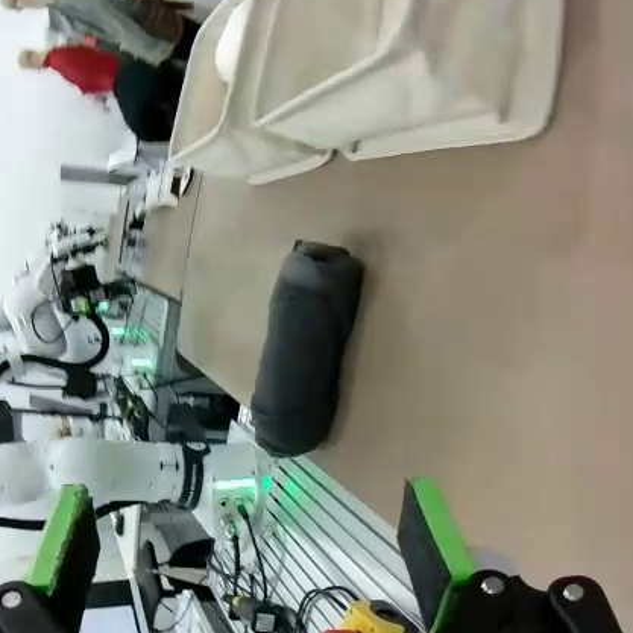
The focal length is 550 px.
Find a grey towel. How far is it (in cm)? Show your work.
Location: (304, 368)
Edges: (281, 456), (327, 245)
Size in the image = sqrt((327 - 281)^2 + (456 - 245)^2) = 216 px
Actual size ≈ 20.7 cm
Distance = focal length * actual size / size in the image = 550 * 20.7 / 216 = 52.7 cm
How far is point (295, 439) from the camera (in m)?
0.52
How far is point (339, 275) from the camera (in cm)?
48.3
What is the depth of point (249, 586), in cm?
100.8
